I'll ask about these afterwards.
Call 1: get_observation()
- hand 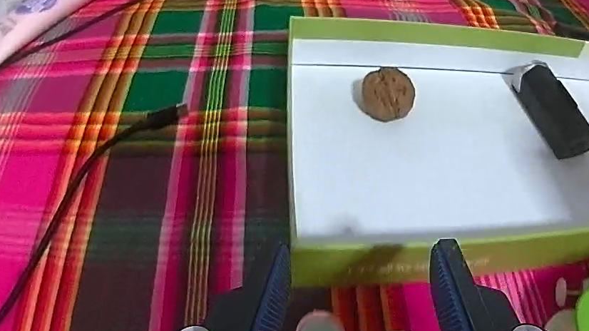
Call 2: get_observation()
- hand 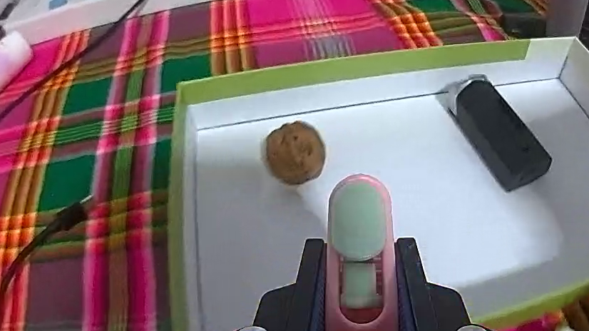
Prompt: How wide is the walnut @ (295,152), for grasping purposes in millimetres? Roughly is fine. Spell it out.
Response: thirty millimetres

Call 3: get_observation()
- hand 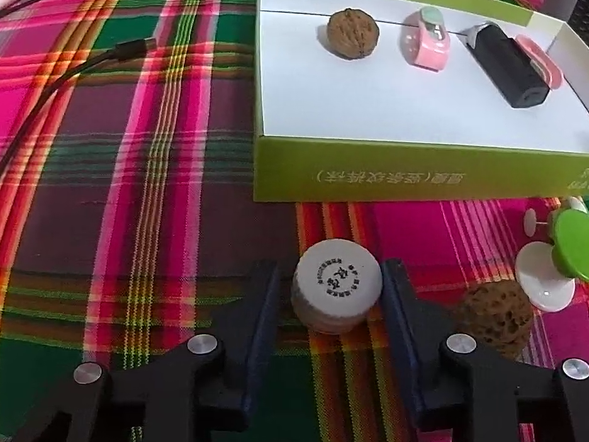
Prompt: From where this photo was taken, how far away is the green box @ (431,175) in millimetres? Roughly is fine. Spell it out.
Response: one hundred forty-three millimetres

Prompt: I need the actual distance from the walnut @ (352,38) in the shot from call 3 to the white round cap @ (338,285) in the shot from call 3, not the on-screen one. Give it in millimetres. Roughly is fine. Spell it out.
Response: one hundred thirty-seven millimetres

